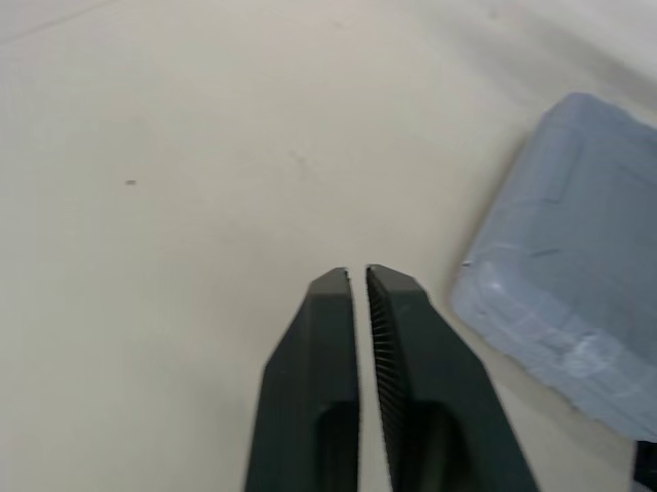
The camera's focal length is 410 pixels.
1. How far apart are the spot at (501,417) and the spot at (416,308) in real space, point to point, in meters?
Best guess: 0.022 m.
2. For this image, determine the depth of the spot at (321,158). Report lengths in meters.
Looks like 0.209 m.
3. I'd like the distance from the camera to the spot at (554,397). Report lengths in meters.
Approximately 0.178 m.
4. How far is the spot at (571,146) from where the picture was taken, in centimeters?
Approximately 23.9 cm.
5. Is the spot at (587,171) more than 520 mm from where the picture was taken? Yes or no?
no
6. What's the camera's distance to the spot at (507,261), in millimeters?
About 178 mm from the camera.
